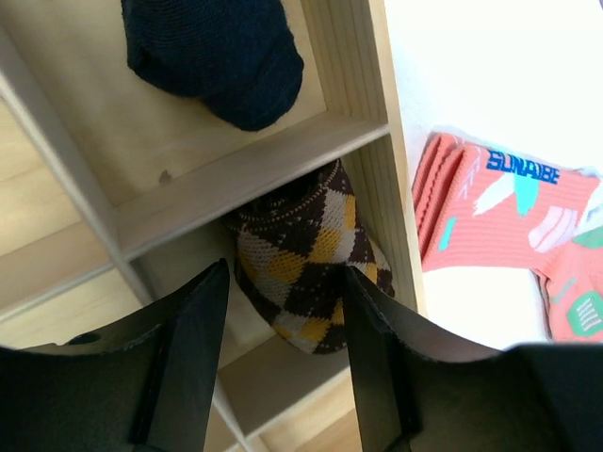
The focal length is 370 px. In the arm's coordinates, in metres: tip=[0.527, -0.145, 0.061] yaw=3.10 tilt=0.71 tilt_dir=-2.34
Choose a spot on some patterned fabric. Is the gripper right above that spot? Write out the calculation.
Patterned fabric: pixel (298, 234)
Spot straight below the gripper: (285, 272)
Offset right in the picture ~ -0.001 m
Offset up in the picture ~ 0.021 m
Picture right, in the arm's axes = (cos(yaw), sin(yaw)) = (cos(3.10), sin(3.10)) = (-0.999, 0.042)
Picture up, in the arm's axes = (-sin(yaw), cos(yaw)) = (-0.042, -0.999)
Move = offset right * picture right + offset up * picture up = -0.001 * (-0.999, 0.042) + 0.021 * (-0.042, -0.999) = (0.000, -0.021) m
Goal = tip + move = (0.527, -0.145) + (0.000, -0.021) = (0.527, -0.166) m
Distance to move = sqrt(0.000**2 + (-0.021)**2) = 0.021 m
Lined up (within 0.02 m)? 0.021 >= 0.02, so no
